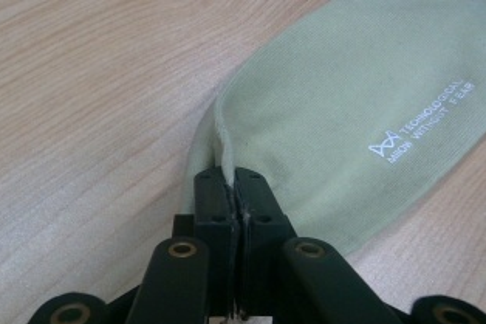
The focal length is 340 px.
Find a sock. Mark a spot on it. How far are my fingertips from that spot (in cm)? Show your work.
Where the fingertips would meet: pixel (223, 208), depth: about 11.4 cm
Sock: pixel (345, 99), depth: about 11.2 cm
Ahead = object depth - fingertip depth = 11.2 - 11.4 = -0.2 cm
Right of the fingertips: about 4.1 cm
Down from the fingertips: about -3.6 cm
Distance = sqrt(ahead^2 + right^2 + down^2) = sqrt((-0.2)^2 + 4.1^2 + (-3.6)^2) = 5.5 cm
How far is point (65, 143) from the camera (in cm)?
12.0
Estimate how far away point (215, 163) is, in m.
0.102
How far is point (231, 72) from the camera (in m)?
0.132
